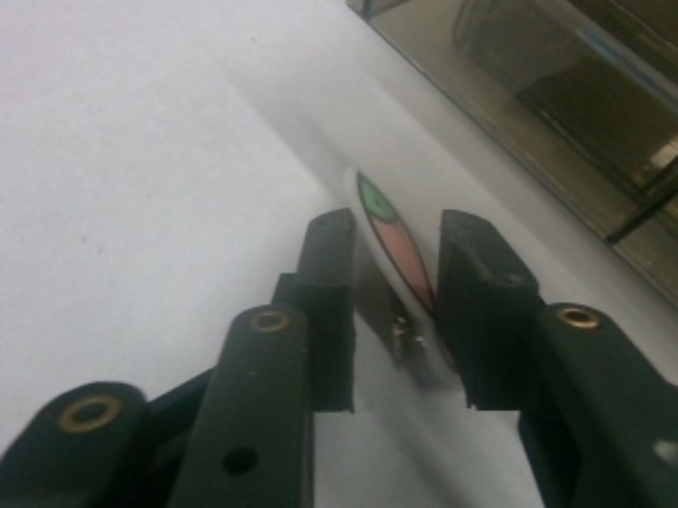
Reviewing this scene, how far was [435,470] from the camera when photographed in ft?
0.309

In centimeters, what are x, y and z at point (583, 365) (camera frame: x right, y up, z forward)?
(3.3, -1.5, 5.9)

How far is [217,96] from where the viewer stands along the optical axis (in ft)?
0.436

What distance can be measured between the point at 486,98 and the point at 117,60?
0.113 metres

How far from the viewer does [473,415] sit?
3.97 inches

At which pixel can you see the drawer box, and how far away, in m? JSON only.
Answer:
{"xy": [647, 128], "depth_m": 0.138}

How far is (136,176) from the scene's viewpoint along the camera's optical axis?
116mm

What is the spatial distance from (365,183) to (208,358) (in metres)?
0.060

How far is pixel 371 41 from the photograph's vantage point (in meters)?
0.156

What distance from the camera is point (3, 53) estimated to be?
0.128 meters

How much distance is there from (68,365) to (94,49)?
9.1 cm

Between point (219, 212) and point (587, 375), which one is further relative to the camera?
point (219, 212)

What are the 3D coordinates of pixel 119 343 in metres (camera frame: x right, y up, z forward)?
(-0.045, -0.019, 0.097)

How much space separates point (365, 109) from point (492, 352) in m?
0.091

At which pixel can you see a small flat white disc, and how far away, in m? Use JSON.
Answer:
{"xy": [388, 216], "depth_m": 0.108}

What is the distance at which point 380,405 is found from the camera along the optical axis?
9.9cm

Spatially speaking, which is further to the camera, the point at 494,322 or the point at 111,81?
the point at 111,81

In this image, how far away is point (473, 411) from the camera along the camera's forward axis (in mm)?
101

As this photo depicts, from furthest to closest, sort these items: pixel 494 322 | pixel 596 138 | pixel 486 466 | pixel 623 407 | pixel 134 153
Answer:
pixel 596 138, pixel 134 153, pixel 486 466, pixel 494 322, pixel 623 407
